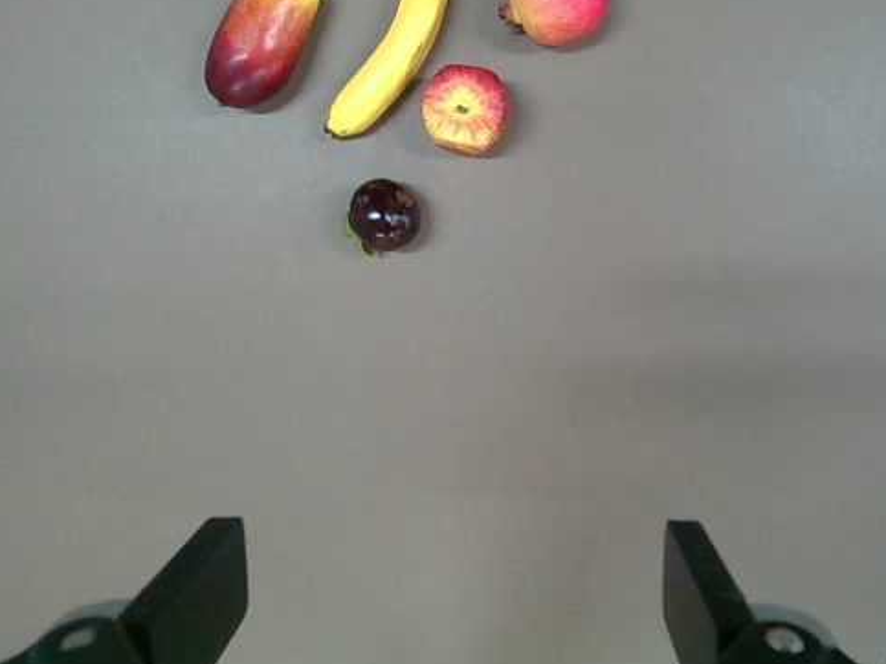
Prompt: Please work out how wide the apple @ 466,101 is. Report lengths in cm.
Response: I'd estimate 6.8cm.

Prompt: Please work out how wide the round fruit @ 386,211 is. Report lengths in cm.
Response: I'd estimate 6.0cm.

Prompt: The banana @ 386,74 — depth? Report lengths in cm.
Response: 57.8cm, roughly.

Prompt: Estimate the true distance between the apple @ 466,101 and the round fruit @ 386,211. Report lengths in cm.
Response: The distance is about 10.9cm.

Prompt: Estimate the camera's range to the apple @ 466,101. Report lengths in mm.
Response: Close to 553mm.

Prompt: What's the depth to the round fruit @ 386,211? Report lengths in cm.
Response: The round fruit @ 386,211 sits about 57.6cm away.

